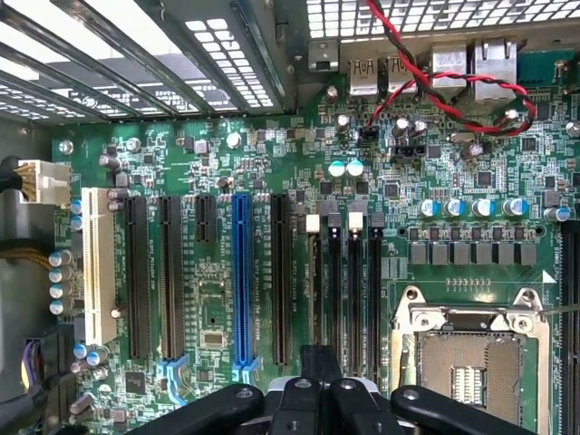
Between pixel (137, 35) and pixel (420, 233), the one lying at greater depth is pixel (420, 233).
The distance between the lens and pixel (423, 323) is 181 mm.
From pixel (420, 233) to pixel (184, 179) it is 131 mm.
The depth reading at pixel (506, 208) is 175 mm.
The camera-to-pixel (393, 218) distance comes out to 185 mm.
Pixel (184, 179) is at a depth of 199 mm.
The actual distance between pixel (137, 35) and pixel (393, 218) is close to 139 mm.
